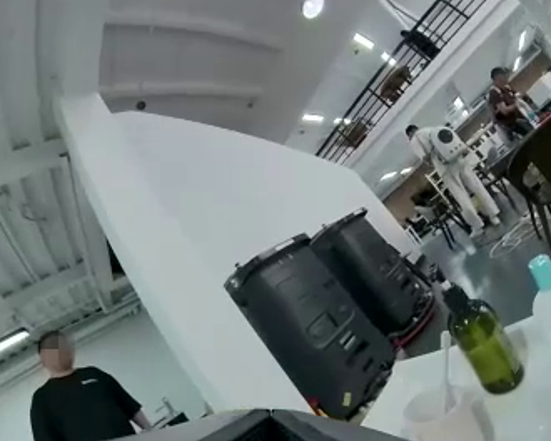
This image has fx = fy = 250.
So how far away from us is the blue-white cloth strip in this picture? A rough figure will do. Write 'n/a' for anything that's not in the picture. n/a
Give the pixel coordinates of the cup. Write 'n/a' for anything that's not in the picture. (453, 421)
